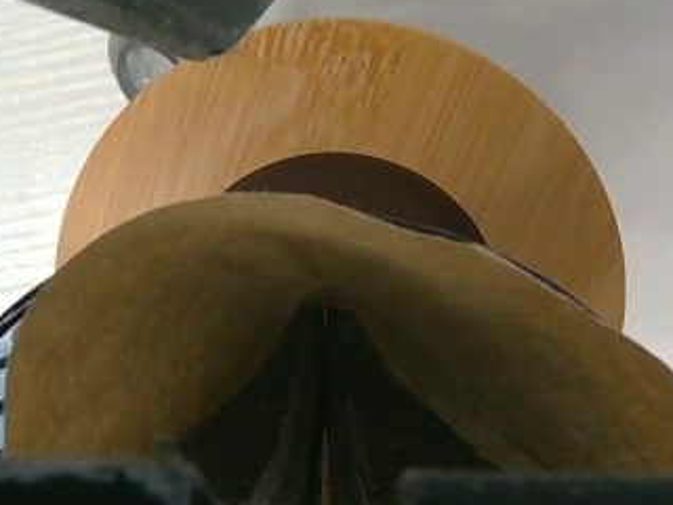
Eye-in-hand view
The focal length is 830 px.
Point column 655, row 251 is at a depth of 27 cm.
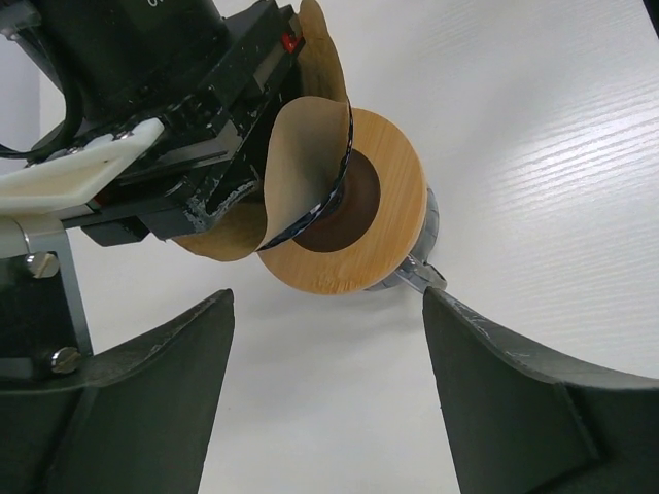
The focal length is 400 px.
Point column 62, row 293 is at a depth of 8 cm.
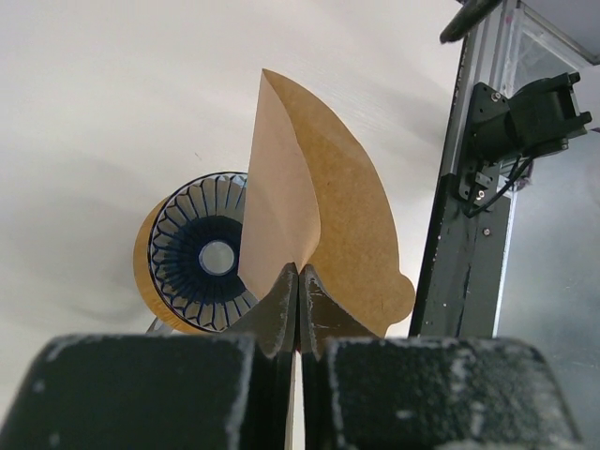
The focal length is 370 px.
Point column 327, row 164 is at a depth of 15 cm.
